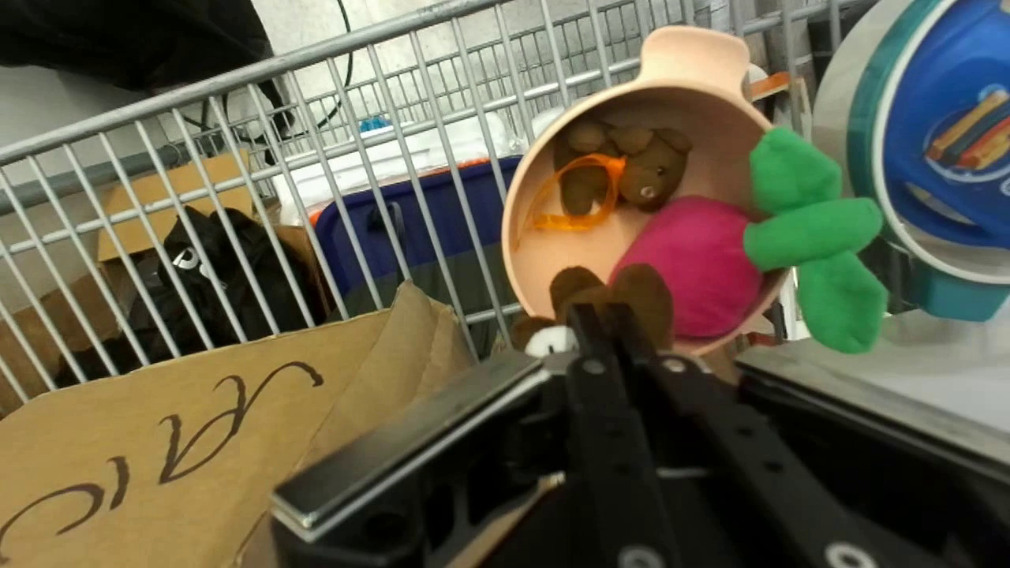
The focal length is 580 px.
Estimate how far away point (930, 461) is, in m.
0.096
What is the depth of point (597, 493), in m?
0.083
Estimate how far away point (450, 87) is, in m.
0.894
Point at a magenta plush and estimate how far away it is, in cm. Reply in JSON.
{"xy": [693, 260], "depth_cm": 23.2}
